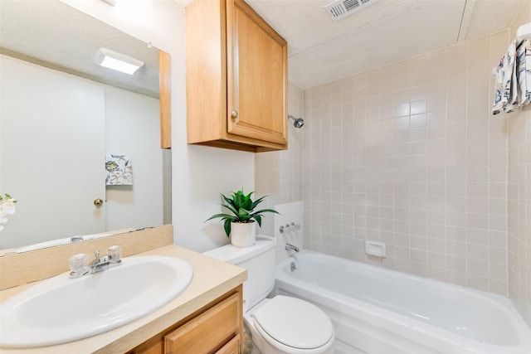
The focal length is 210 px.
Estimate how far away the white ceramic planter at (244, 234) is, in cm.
129.7
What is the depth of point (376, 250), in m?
1.945
